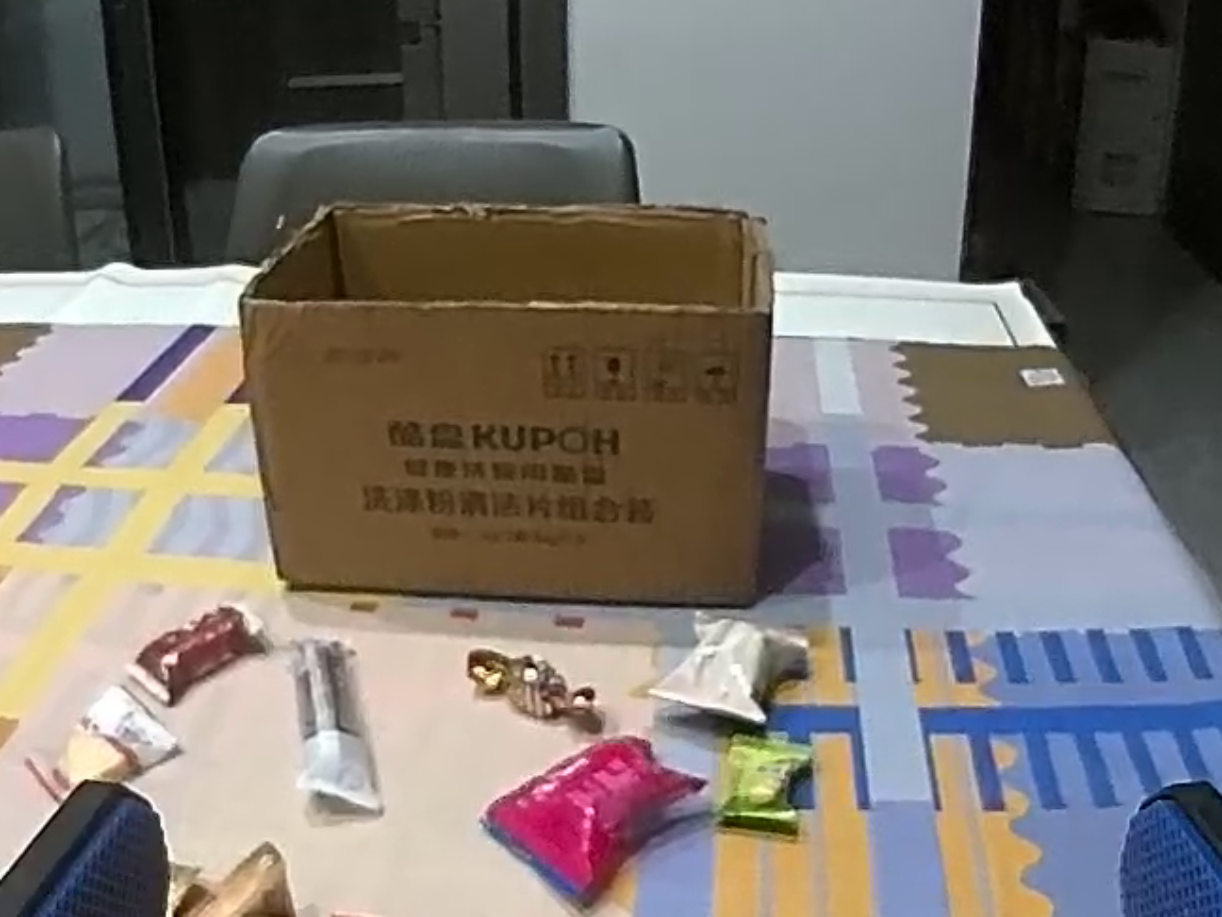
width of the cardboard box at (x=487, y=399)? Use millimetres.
Approx. 231 mm.
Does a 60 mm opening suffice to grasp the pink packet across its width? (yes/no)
Yes.
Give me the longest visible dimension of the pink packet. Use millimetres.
Approx. 61 mm.
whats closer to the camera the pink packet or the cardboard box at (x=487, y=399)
The pink packet.
